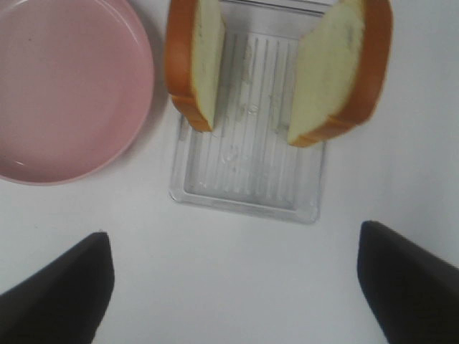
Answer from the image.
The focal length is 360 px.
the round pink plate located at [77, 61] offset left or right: left 14.3 cm
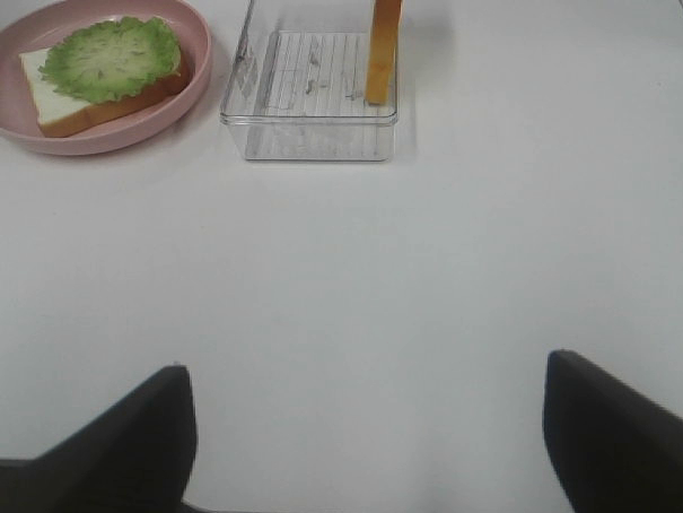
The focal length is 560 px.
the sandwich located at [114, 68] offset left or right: left 19.6 cm
